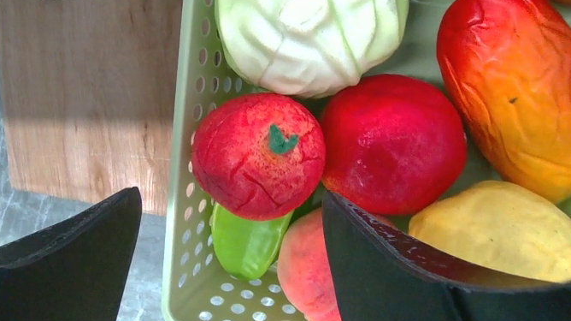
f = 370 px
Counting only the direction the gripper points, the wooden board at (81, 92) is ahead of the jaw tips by 149mm.
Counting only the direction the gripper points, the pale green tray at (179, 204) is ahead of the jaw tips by 27mm.
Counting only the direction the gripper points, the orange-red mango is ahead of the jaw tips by 46mm.
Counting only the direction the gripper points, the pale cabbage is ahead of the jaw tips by 48mm.
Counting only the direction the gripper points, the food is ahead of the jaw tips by 18mm.
